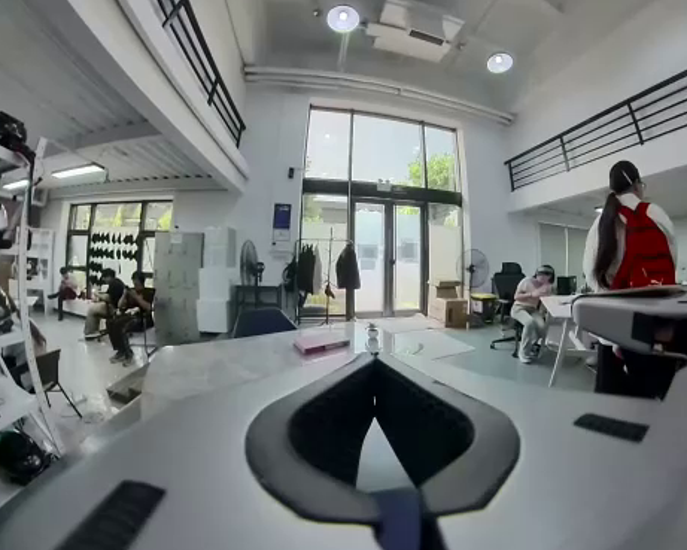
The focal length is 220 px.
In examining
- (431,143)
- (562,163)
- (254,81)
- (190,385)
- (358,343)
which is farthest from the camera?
(431,143)

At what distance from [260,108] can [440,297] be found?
5282mm

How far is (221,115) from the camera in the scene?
286.2cm

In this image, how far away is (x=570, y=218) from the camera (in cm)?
466.6

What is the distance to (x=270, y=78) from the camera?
11.317ft

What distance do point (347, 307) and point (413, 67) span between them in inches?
222.00

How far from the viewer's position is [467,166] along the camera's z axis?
4256mm

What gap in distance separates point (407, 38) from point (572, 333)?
509.9 centimetres

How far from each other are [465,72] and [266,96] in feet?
15.708

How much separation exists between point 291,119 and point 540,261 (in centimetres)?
688.8

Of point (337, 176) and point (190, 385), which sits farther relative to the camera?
point (337, 176)

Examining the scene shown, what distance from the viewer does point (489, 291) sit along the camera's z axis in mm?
4344

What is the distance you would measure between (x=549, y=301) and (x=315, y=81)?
5.263 m

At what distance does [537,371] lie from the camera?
1.777 meters

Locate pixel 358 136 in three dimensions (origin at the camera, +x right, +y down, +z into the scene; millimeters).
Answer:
(268, -2982, 4297)

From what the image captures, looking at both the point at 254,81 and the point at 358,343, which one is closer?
the point at 358,343

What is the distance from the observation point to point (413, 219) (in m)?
4.537

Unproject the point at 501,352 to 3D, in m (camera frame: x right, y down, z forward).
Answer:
(1.951, 1.041, 2.413)

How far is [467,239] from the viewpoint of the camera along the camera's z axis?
442.9 cm

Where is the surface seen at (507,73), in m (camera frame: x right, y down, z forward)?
(3.936, -4.880, 3.335)

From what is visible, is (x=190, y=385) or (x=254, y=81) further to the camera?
(x=254, y=81)

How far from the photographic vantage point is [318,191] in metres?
4.225

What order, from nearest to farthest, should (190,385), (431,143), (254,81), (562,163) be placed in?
(190,385), (562,163), (254,81), (431,143)
